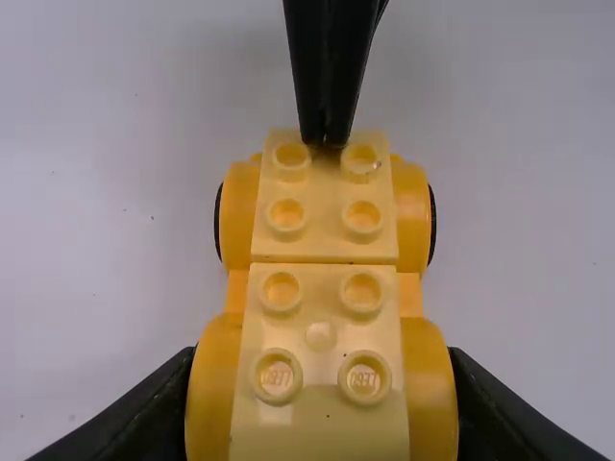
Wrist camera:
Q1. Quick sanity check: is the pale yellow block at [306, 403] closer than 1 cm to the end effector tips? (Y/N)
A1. N

